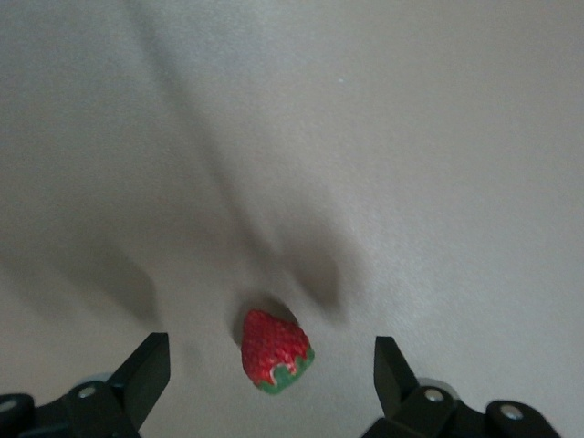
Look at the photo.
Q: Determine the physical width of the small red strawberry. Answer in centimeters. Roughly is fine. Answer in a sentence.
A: That'd be about 4 cm.
